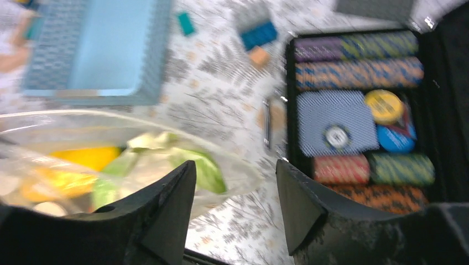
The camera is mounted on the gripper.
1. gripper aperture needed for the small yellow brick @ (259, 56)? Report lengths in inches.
1.2
